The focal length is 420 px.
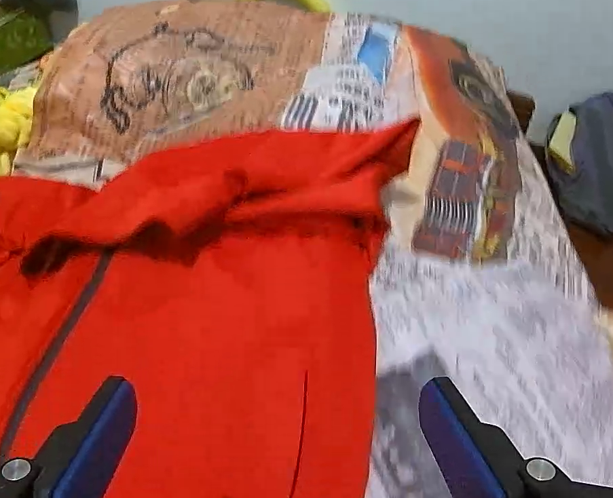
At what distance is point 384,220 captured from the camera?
0.31m

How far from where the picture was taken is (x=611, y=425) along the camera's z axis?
0.765ft

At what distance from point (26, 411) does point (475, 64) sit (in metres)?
0.77

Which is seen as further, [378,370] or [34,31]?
[34,31]

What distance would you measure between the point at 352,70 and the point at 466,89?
0.647ft

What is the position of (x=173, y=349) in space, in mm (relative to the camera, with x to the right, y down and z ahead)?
(-85, 64, 252)

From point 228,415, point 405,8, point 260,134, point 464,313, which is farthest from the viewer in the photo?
point 405,8

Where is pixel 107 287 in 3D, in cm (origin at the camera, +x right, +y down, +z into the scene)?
(-15.1, 2.8, 29.2)

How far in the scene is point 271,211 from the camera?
0.31m

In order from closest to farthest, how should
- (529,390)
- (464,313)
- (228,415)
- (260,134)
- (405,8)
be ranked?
(228,415)
(529,390)
(464,313)
(260,134)
(405,8)

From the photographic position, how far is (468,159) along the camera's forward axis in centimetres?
48.8

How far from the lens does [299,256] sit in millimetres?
304

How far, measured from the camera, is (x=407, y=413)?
246 millimetres

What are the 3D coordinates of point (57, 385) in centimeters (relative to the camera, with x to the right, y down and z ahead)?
(-16.0, 8.7, 22.5)

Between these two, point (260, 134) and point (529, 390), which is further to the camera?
point (260, 134)

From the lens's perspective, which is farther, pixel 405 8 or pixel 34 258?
pixel 405 8

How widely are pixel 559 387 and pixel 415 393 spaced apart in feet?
0.37

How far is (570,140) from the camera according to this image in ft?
3.79

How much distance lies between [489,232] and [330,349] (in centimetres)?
24.9

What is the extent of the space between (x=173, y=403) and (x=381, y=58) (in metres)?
0.51

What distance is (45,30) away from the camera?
1.33 m

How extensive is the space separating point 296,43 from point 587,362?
57.9 cm

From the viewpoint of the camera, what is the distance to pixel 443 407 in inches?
3.71
